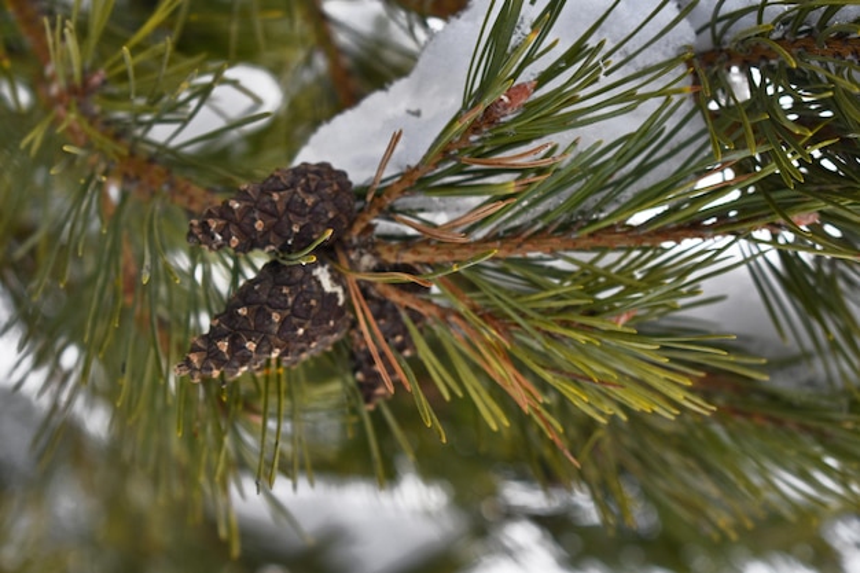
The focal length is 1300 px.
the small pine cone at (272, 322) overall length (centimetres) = 4.3
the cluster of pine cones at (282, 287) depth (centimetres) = 29.8
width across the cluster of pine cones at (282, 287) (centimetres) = 4.8
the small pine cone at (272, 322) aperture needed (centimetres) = 2.2
